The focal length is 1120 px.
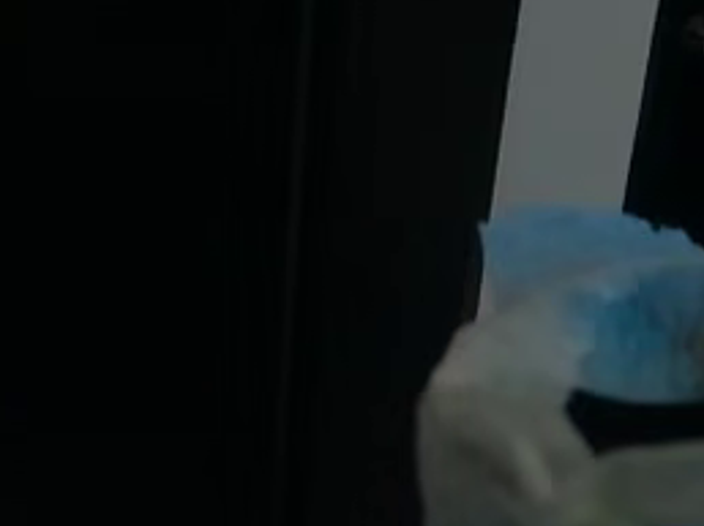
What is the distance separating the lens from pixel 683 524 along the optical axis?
0.339 feet

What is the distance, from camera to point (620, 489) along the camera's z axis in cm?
11.0

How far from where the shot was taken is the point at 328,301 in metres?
0.910

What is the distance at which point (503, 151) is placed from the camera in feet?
2.906

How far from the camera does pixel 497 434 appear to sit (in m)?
0.118
